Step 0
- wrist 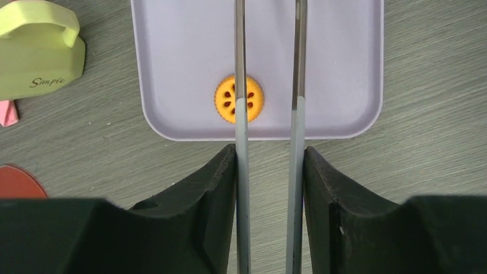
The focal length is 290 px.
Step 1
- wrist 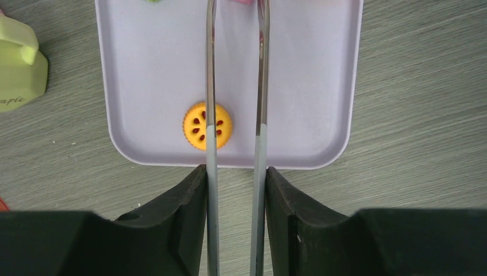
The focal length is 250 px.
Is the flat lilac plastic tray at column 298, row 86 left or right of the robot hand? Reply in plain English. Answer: Going by the photo, right.
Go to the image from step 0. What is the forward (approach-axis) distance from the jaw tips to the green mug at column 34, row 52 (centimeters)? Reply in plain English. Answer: About 9.7 centimeters, forward only.
